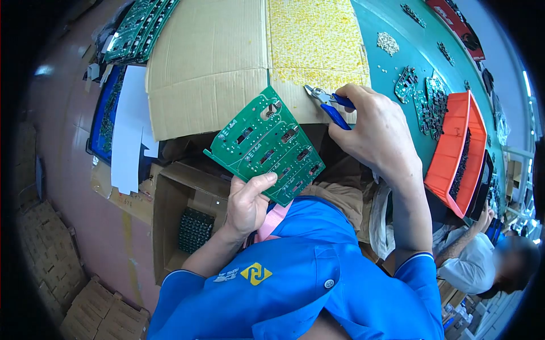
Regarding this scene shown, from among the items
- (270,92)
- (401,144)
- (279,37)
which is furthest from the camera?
(279,37)

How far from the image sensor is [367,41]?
8.50 inches

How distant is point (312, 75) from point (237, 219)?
237 mm

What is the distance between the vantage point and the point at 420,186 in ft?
0.534

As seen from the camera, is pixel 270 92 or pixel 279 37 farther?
pixel 279 37

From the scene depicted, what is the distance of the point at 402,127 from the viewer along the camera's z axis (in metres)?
0.150

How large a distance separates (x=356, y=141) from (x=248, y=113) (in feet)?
0.407

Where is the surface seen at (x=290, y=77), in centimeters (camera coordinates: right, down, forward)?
(1.2, -15.5, 22.6)

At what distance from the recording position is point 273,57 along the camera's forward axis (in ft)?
0.700

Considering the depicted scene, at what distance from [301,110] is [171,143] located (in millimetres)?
586

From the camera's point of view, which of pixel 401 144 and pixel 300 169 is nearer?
pixel 401 144

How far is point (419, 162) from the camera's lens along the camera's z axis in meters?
0.159

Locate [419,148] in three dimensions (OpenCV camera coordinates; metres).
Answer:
(0.301, -0.073, 0.289)

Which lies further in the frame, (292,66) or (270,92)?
(292,66)

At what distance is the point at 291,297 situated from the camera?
134 millimetres

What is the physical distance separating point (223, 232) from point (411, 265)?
309 millimetres

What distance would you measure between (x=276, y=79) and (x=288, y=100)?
0.127ft

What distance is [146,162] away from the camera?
0.541m

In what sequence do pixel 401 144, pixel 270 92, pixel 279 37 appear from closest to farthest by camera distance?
pixel 401 144 → pixel 270 92 → pixel 279 37

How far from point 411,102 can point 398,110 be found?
0.184 meters

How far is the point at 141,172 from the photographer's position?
0.514 m

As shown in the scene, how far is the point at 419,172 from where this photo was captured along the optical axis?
6.31 inches

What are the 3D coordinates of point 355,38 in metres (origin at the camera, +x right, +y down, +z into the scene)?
(0.132, -0.257, 0.212)
